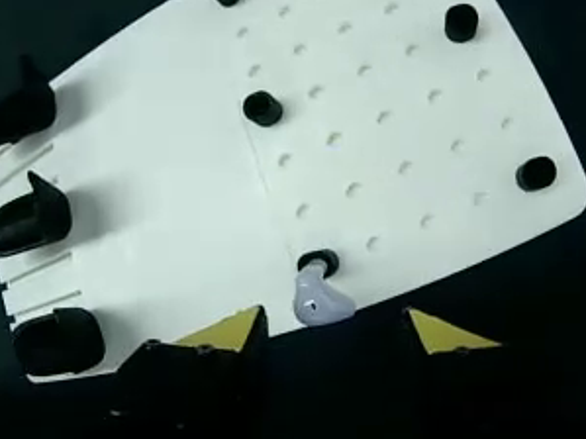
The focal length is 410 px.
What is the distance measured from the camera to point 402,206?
0.141m

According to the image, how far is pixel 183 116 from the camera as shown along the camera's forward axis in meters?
0.169

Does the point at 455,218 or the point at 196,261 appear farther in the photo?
the point at 196,261

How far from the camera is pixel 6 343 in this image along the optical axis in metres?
0.221

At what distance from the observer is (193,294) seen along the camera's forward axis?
0.167m

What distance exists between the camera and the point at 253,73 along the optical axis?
159 millimetres

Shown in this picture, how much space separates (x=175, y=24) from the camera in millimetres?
173

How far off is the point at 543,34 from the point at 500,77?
0.103ft

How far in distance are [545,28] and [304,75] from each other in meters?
0.100

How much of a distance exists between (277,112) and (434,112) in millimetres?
58

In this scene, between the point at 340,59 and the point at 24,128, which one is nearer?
the point at 340,59

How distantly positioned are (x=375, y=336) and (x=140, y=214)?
0.363 ft

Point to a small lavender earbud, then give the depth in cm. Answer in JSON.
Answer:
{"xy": [322, 296], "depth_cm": 11.7}

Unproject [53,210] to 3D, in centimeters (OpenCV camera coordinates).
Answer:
(-11.0, 0.0, 16.7)

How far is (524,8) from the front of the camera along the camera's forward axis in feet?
0.430

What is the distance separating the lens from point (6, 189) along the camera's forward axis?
0.211 metres

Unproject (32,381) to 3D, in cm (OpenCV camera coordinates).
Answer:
(-16.6, 10.9, 21.2)

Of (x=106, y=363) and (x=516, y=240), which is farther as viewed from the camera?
(x=106, y=363)
